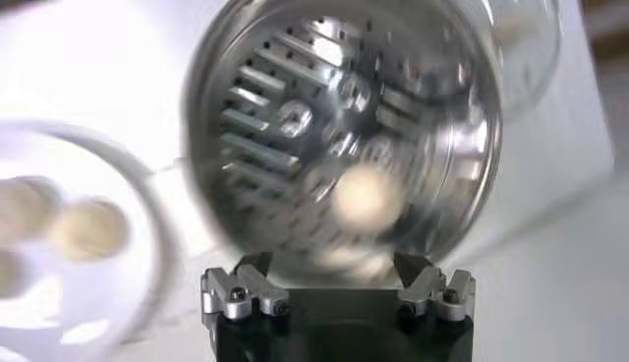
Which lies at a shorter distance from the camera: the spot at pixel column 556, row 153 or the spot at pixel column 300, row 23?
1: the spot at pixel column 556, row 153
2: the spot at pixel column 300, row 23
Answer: 2
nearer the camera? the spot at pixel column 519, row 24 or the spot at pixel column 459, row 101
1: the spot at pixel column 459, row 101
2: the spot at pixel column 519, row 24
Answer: 1
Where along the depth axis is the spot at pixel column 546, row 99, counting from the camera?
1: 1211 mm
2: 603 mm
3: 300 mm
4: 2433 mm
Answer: 2
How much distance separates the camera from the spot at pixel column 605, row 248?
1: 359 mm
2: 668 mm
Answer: 2
